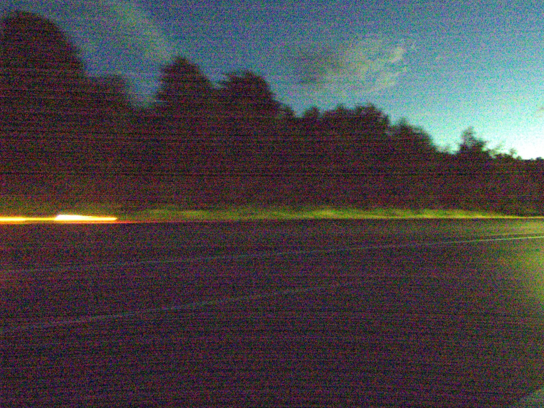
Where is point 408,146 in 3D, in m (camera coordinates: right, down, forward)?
(19.99, -8.13, 48.25)

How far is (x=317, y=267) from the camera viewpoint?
7858mm

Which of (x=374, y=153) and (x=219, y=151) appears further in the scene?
(x=374, y=153)

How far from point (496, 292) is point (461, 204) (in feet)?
176

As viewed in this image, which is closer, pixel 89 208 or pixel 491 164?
pixel 89 208

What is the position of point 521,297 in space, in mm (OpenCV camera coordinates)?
(4207, 1515, 5487)

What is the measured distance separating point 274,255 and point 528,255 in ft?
26.0

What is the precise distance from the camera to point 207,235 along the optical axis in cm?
1009

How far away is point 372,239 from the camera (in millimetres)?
13149

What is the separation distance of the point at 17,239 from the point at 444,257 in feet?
36.0

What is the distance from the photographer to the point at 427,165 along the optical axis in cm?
4522

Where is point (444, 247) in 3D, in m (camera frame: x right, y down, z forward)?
(6.27, 1.52, 11.96)

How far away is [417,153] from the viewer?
146 ft

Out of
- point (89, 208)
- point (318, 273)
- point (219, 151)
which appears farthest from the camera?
point (219, 151)

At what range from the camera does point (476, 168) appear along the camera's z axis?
52.7m

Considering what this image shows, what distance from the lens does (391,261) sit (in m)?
8.73

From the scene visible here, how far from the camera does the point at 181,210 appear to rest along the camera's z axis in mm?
31347

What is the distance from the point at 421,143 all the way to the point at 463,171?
1298 cm

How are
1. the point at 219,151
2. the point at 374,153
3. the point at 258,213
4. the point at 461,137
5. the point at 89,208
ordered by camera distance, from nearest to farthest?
the point at 89,208 → the point at 219,151 → the point at 258,213 → the point at 374,153 → the point at 461,137

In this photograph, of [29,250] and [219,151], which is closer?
[29,250]

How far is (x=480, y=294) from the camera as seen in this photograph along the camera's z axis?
565 cm

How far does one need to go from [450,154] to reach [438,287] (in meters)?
59.1

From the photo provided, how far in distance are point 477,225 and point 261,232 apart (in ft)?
40.6
